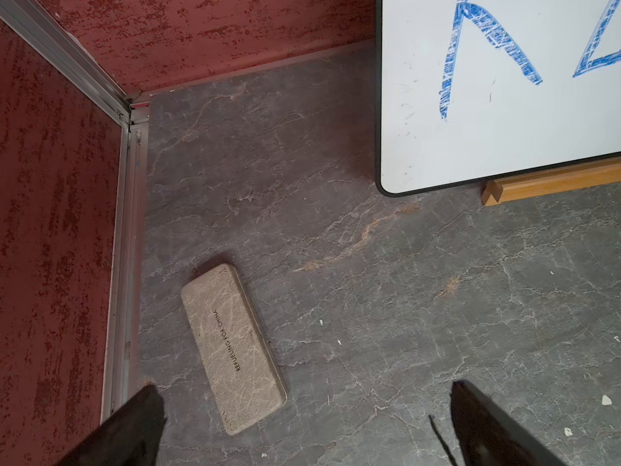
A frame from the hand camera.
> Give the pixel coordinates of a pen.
No pen in view
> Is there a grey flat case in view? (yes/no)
Yes
